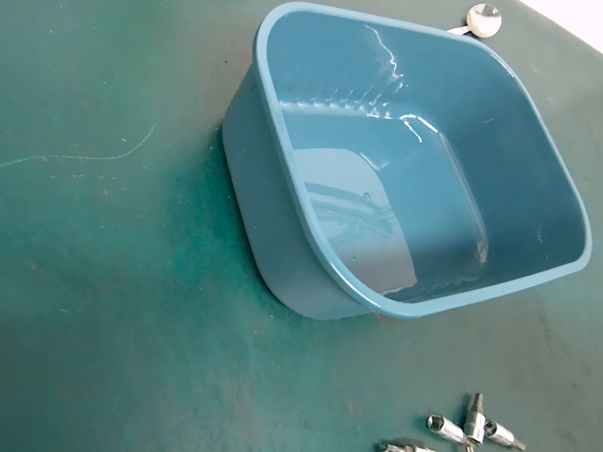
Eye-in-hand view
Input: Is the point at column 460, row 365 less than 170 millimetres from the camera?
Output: no
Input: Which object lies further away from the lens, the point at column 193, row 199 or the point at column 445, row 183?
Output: The point at column 445, row 183 is further.
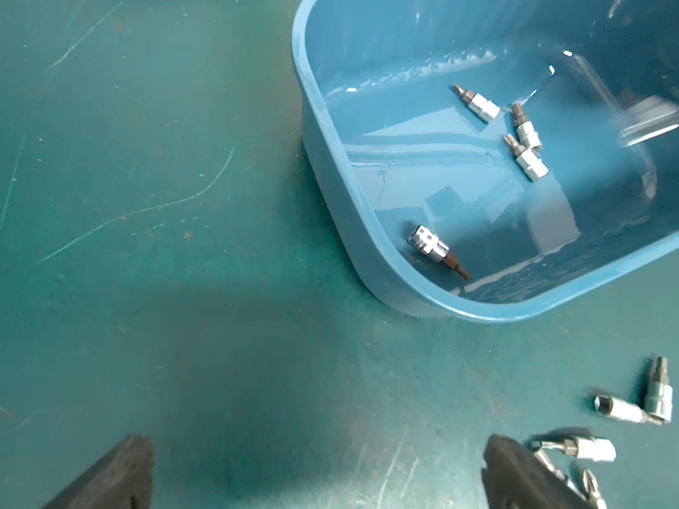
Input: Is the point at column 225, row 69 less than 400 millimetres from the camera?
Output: yes
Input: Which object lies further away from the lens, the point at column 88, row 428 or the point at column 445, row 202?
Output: The point at column 445, row 202 is further.
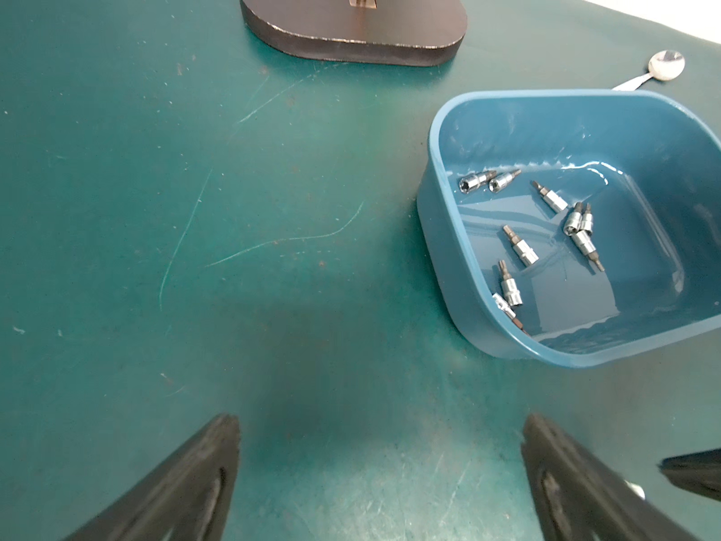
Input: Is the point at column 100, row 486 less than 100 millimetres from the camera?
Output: no
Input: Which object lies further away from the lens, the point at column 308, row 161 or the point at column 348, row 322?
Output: The point at column 308, row 161 is further.
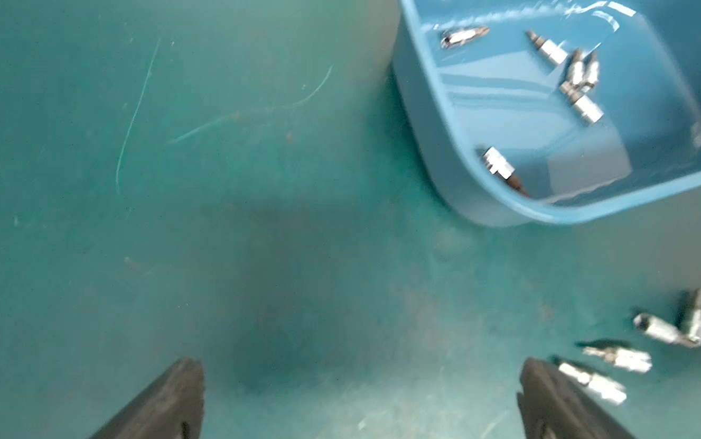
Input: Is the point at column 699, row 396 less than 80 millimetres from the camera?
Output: no
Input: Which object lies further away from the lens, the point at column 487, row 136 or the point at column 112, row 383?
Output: The point at column 487, row 136 is further.
